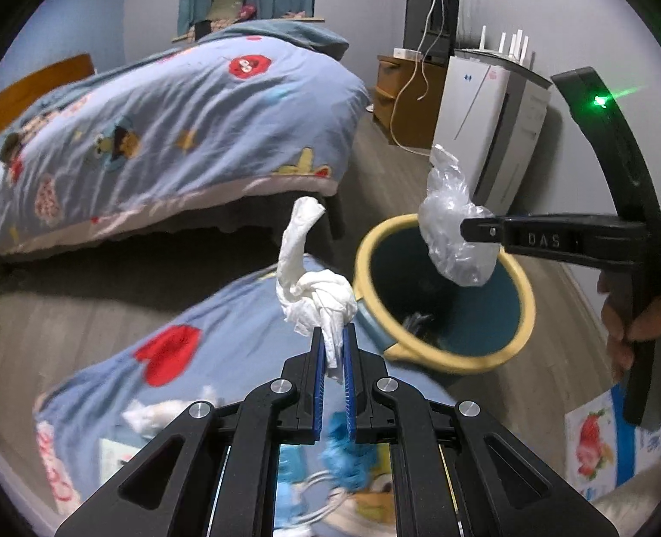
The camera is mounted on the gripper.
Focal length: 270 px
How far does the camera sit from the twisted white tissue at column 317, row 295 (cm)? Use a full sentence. Judging by eye, the twisted white tissue at column 317, row 295 is 13.1 centimeters from the camera.
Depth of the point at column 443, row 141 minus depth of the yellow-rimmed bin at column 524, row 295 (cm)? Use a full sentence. The point at column 443, row 141 is more remote from the camera than the yellow-rimmed bin at column 524, row 295 by 62.5 centimeters.
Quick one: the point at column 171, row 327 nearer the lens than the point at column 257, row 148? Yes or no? Yes
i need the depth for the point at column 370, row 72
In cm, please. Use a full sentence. The z-distance from the camera to the point at column 370, row 72 is 224.1 centimeters.
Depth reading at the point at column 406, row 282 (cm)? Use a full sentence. Measured from the camera, the point at column 406, row 282 is 47.7 centimeters away.
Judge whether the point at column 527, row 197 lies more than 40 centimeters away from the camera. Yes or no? Yes
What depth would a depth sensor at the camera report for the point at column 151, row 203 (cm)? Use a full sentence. The camera is separated from the point at column 151, row 203 by 40.8 centimeters.
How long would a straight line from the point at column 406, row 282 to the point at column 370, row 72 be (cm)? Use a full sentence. Measured in 3D, the distance from the point at column 406, row 282 to the point at column 370, row 72 is 277.6 centimeters.
